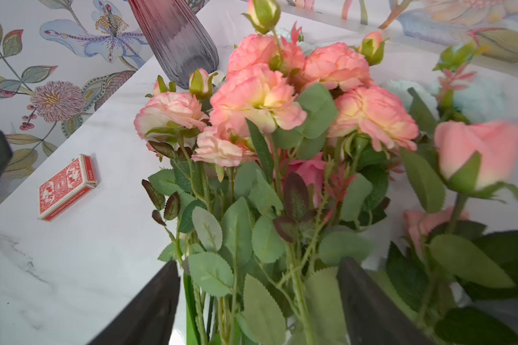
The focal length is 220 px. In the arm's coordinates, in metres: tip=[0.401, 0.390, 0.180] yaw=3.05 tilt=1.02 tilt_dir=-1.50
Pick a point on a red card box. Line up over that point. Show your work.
Red card box: pixel (66, 186)
Spot straight below the gripper: (286, 282)
Offset right in the image ≈ -0.366 m
Offset up in the image ≈ 0.129 m
Image right, in the arm's axes = (cos(yaw), sin(yaw)) = (cos(3.05), sin(3.05)) = (-0.996, 0.091)
Image up, in the arm's axes = (-sin(yaw), cos(yaw)) = (-0.091, -0.996)
Move = offset right * image right + offset up * image up = -0.366 * (-0.996, 0.091) + 0.129 * (-0.091, -0.996) = (0.353, -0.162) m
New position = tip + move = (0.401, 0.390) + (0.353, -0.162) = (0.754, 0.228) m
Length of the move = sqrt(0.353^2 + (-0.162)^2) = 0.388 m
Lined up before moving (within 0.02 m)? 0.388 >= 0.02, so no
